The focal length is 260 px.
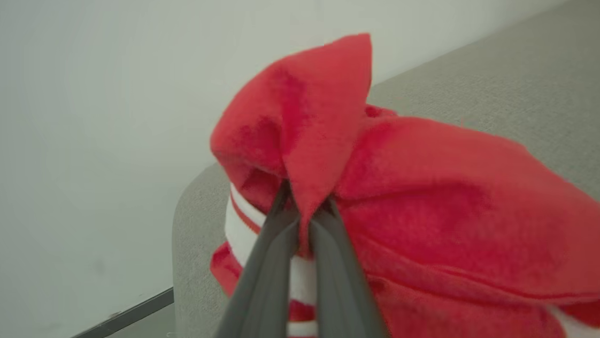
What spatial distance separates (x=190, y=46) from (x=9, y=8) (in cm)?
16.9

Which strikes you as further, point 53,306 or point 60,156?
point 53,306

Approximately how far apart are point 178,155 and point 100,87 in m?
0.134

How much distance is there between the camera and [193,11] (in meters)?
0.284

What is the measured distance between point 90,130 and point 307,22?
311 millimetres

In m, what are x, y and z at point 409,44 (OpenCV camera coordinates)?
(0.169, -0.190, 0.408)

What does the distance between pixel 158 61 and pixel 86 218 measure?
0.290 metres

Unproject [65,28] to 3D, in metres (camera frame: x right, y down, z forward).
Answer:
(-0.239, -0.144, 0.251)

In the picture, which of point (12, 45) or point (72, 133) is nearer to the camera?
point (12, 45)

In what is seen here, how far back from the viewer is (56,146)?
321mm

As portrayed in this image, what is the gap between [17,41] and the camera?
0.242 metres

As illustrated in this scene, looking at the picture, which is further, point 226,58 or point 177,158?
point 177,158

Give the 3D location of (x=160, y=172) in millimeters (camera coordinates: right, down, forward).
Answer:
(-215, 5, 401)

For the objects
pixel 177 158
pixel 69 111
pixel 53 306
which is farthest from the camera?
pixel 53 306

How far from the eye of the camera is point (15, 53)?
0.812 ft

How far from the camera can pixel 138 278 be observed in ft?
1.791

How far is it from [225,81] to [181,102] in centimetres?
6.5

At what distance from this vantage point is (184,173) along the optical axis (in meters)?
0.418

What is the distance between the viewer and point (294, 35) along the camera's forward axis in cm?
33.9

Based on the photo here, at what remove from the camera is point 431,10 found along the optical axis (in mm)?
383

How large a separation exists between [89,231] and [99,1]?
1.177 feet

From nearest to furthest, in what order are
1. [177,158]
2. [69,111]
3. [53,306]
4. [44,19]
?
[44,19] → [69,111] → [177,158] → [53,306]

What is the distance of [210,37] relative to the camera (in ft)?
1.005
